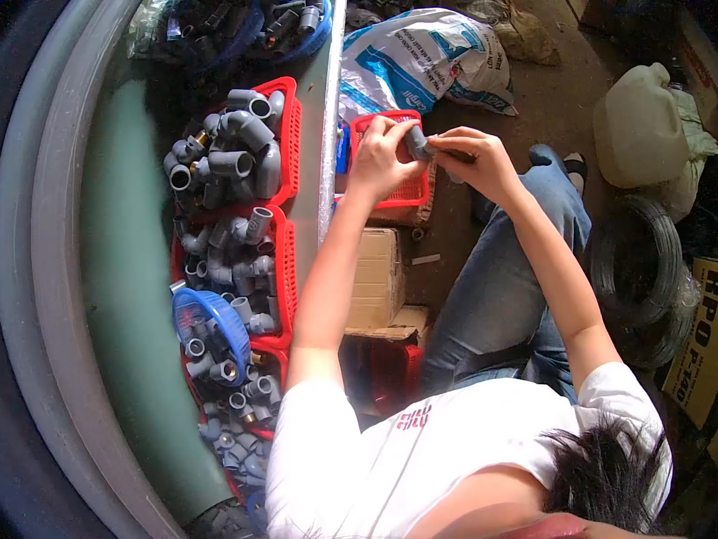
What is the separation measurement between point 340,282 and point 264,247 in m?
0.122

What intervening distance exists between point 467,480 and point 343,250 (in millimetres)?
300

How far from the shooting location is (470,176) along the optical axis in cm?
32.1

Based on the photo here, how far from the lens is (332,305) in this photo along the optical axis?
14.33 inches

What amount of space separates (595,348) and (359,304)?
22.80 inches

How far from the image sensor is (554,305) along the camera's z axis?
12.18 inches

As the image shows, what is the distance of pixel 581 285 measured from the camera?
0.276 metres

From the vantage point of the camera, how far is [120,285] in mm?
385

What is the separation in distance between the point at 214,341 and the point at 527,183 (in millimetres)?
536

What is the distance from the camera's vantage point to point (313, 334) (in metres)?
0.355

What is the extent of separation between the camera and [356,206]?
0.360 m

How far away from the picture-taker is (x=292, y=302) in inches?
16.27

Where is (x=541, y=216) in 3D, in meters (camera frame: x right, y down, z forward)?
(0.237, -0.070, 0.297)

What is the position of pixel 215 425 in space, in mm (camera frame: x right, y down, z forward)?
(-295, 318, 442)

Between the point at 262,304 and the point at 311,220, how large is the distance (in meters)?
0.152

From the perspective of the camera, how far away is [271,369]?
430 mm

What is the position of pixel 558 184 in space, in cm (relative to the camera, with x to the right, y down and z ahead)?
(30.1, -13.0, 32.3)
